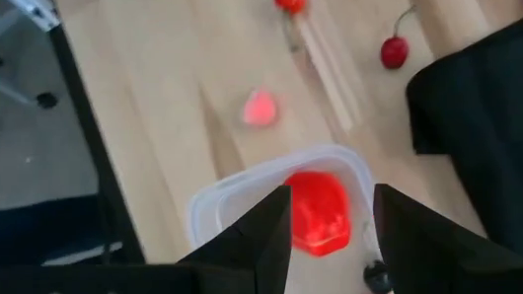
**What is the projected distance from the fingertips to the black cloth @ (x=519, y=112) along the approach direction? Tell me briefly.**
11.8 cm in the pointing direction.

**How far does the TCP still need to travel forward to reach the level of the large red produce @ (x=316, y=210)? Tell me briefly.**
I'd say 8.7 cm.

**Which way should the end effector shift to line up with the black cloth @ (x=519, y=112), left or right? Tell me briefly.**
Right, no doubt.

**Gripper needs to face the large red produce @ (x=316, y=210). What's the shift across and up/down? Tell me briefly.**
Slide 0.4 cm to the left and 6.0 cm down.

